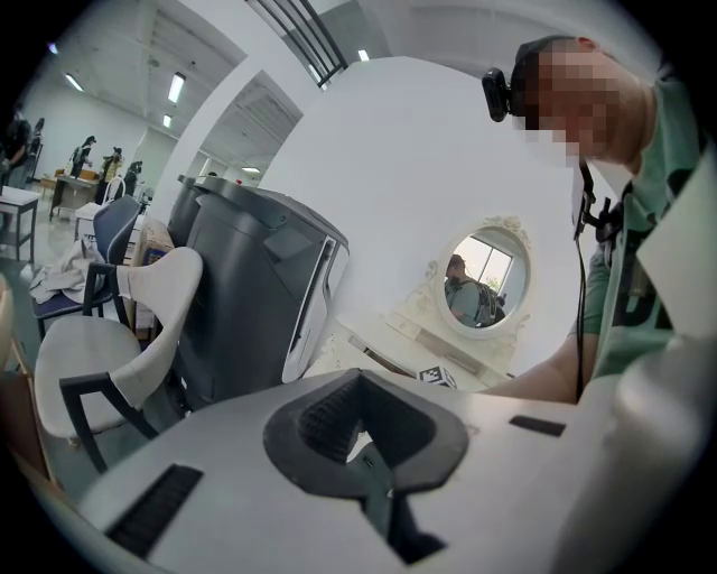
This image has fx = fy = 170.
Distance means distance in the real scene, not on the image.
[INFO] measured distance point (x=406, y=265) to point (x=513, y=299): 65.0 cm
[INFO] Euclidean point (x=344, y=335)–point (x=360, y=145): 145.8 cm
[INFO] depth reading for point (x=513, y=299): 74.0 cm
